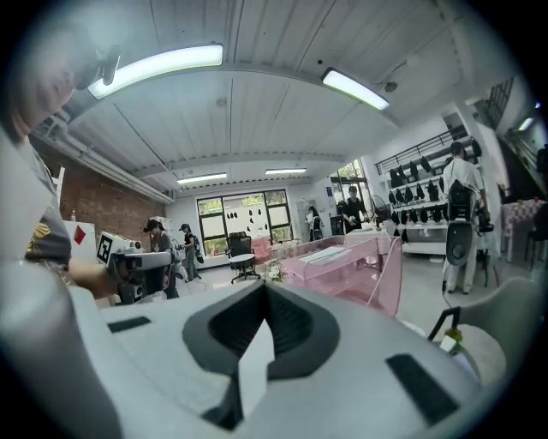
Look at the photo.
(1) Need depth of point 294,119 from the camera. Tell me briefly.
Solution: The z-distance from the camera to point 294,119 is 1.89 m.
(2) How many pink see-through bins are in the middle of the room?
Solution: There is one pink see-through bin.
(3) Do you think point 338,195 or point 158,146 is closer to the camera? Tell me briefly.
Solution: In the depth comparison of point 338,195 and point 158,146, the closer one is point 158,146.
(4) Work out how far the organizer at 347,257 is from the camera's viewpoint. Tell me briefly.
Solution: The range from the camera to the organizer at 347,257 is 0.33 m.
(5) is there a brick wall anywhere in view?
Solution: Yes, on the left.
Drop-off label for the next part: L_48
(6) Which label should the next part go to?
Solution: The next part should go to L_48.
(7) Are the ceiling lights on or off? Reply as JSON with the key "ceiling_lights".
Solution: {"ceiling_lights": "on"}
